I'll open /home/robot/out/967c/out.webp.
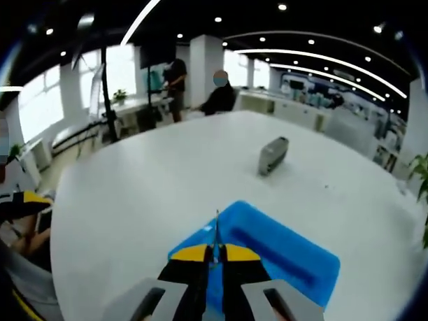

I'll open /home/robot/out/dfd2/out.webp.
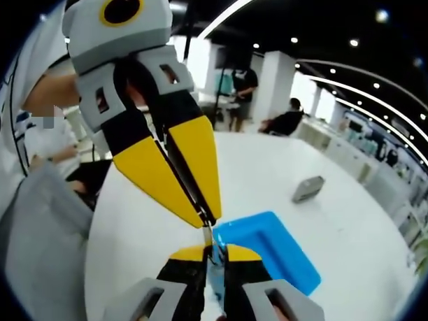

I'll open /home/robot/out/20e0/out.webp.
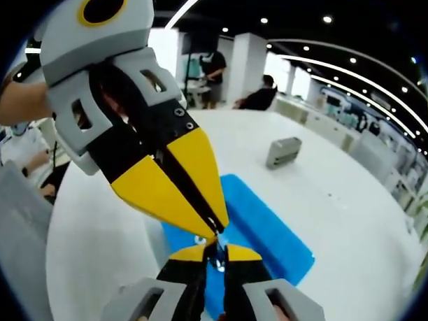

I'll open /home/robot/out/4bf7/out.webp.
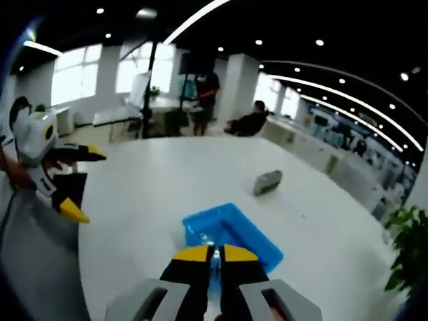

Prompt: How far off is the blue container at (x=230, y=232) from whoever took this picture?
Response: 0.299 m

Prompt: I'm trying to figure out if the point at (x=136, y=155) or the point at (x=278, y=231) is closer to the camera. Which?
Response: the point at (x=278, y=231)

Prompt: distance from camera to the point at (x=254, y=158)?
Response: 0.732 m

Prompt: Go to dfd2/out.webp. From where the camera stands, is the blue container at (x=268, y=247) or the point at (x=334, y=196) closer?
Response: the blue container at (x=268, y=247)

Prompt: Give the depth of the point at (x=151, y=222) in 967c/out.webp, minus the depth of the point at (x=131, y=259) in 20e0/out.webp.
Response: 0.081 m

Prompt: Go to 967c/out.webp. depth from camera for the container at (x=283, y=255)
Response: 0.152 m

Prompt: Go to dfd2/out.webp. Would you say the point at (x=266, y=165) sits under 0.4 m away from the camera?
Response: no

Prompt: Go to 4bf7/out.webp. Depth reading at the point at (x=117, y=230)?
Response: 0.236 m

